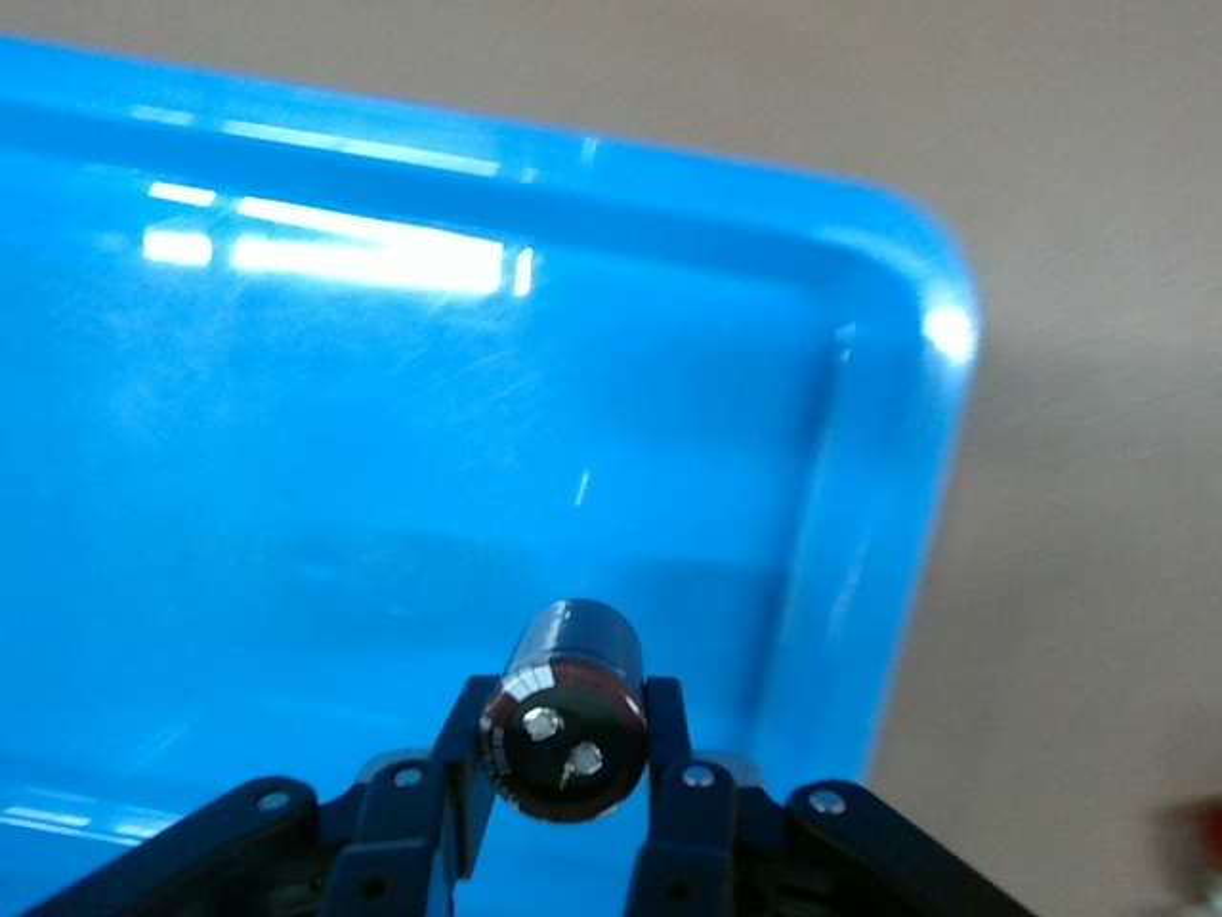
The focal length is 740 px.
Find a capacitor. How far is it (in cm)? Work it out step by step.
Position in the image: (562, 725)
Edges: (484, 710), (642, 710)
Apparent size = 642 - 484 = 158 px
Physical size ≈ 2.9 cm
Depth = focal length · physical size / apparent size = 740 · 2.9 / 158 = 13.6 cm
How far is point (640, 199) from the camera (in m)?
0.179
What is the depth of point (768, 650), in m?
0.226
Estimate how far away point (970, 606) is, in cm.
22.6
